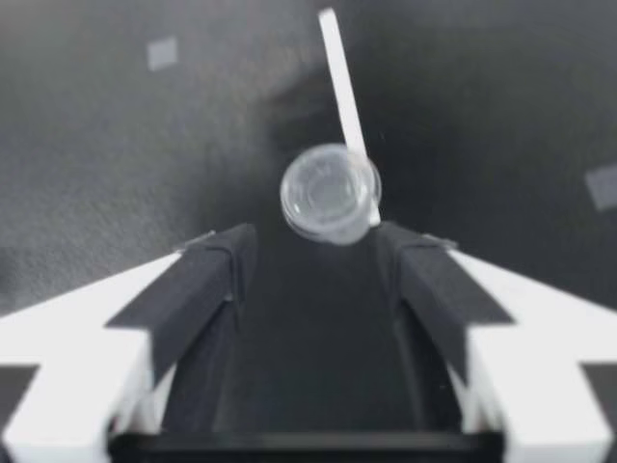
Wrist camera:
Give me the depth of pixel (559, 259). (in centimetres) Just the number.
26.4
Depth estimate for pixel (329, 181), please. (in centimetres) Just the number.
30.6
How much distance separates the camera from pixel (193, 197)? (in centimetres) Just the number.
33.1
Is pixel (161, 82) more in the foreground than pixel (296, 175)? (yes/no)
No
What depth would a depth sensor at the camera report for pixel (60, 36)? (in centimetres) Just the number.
42.6
